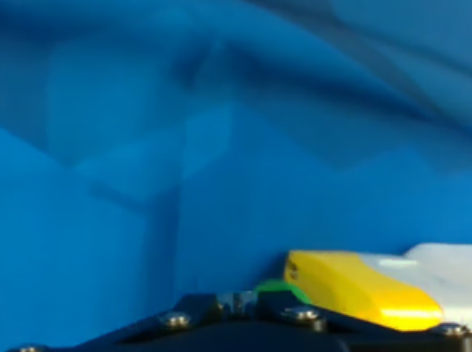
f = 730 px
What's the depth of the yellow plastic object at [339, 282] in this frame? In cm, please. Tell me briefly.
Approximately 30.8cm.
